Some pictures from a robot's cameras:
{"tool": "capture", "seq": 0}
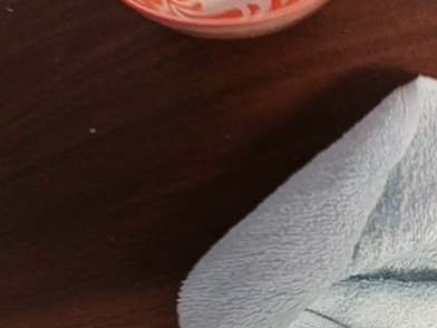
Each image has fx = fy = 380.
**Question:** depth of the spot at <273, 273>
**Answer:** 13.2 centimeters

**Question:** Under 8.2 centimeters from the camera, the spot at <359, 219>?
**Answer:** Nope

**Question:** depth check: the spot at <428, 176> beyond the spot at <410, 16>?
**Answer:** Nope

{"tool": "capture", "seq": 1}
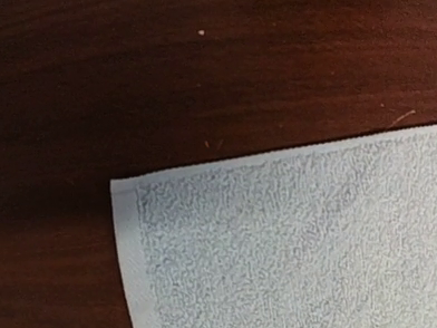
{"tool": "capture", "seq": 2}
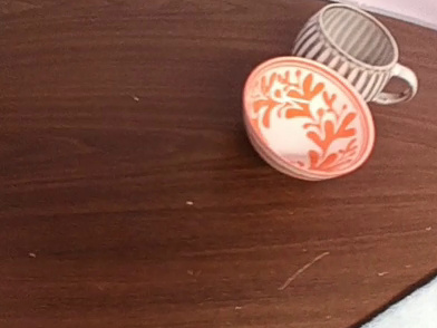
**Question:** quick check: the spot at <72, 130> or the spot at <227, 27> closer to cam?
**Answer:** The spot at <72, 130>

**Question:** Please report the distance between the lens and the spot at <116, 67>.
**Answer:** 34.7 centimeters

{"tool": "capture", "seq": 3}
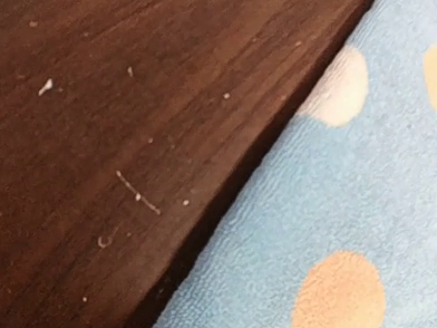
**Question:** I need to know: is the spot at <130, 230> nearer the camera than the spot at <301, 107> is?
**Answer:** Yep

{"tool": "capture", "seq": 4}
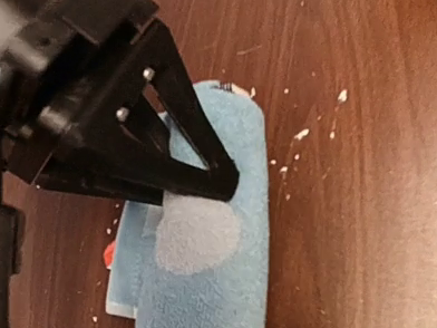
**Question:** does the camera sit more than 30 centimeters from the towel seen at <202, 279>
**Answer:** Nope

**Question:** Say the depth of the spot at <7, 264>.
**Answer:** 9.6 centimeters

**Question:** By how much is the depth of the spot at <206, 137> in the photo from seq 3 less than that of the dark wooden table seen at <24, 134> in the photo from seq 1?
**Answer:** 4.6 centimeters

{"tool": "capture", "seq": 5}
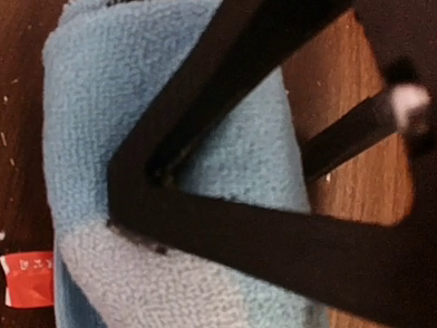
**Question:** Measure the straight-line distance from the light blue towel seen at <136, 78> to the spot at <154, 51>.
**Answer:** 0.6 centimeters

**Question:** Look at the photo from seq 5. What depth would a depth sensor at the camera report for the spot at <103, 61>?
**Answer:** 7.2 centimeters

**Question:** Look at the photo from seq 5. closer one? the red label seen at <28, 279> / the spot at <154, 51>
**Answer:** The spot at <154, 51>

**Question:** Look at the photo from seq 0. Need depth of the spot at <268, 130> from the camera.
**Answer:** 17.5 centimeters

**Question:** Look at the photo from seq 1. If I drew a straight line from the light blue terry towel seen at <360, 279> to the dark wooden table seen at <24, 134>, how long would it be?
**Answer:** 18.9 centimeters

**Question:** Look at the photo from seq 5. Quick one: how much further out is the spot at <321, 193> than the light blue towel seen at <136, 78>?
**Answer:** 7.7 centimeters

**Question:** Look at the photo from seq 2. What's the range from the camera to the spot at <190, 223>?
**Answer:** 29.1 centimeters

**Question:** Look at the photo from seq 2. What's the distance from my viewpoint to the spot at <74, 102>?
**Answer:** 32.0 centimeters

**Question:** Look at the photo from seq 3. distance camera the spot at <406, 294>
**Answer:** 13.9 centimeters

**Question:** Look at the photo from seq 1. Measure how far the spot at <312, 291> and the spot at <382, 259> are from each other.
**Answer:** 4.3 centimeters

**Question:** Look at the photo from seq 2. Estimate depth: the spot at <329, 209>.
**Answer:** 32.3 centimeters

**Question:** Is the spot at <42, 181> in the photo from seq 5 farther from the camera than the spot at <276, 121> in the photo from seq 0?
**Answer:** Nope

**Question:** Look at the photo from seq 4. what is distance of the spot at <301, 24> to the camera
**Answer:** 22.8 centimeters

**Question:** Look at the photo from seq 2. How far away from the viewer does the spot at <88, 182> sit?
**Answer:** 28.9 centimeters

